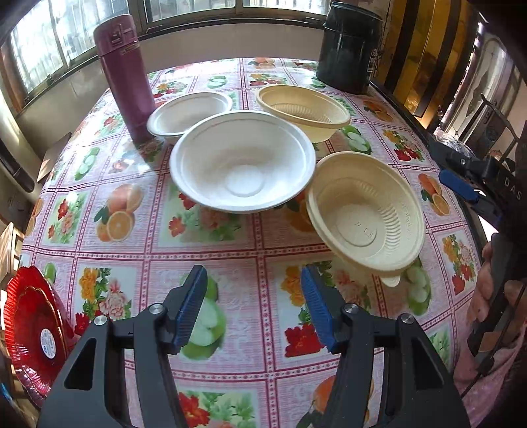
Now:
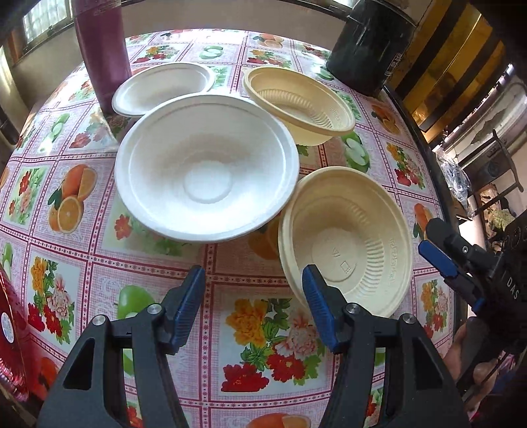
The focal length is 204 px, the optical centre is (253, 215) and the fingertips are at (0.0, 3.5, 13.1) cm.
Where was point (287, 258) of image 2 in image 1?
[321, 229]
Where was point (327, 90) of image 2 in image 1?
[322, 95]
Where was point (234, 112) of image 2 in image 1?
[255, 123]
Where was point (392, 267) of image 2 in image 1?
[407, 224]
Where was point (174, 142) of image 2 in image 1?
[212, 153]
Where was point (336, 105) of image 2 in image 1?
[332, 106]
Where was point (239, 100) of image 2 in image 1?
[257, 114]
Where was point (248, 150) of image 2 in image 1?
[272, 151]
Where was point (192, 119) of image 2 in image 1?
[223, 133]
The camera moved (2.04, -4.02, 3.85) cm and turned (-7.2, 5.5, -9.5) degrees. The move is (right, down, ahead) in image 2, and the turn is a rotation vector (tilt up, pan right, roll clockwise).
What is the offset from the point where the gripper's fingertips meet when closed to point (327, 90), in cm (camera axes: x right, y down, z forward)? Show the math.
In image 1: (322, 95)
Lens distortion: too large to triangulate
Depth by eye ≈ 22.2 cm
Right of the camera ≈ 10.1 cm
Down from the camera ≈ -16.9 cm
From the fingertips = (right, down, depth) - fingertips = (10.1, -16.9, 22.2) - (0.0, 3.5, 13.1) = (10.1, -20.4, 9.1) cm
Is that point where the fingertips would close? no
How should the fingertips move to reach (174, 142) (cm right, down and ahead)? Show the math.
In image 1: (212, 153)
Lens distortion: too large to triangulate
Depth by eye ≈ 16.9 cm
Right of the camera ≈ -7.2 cm
Down from the camera ≈ -6.7 cm
From the fingertips = (right, down, depth) - fingertips = (-7.2, -6.7, 16.9) - (0.0, 3.5, 13.1) = (-7.2, -10.2, 3.8) cm
Is that point where the fingertips would close? no
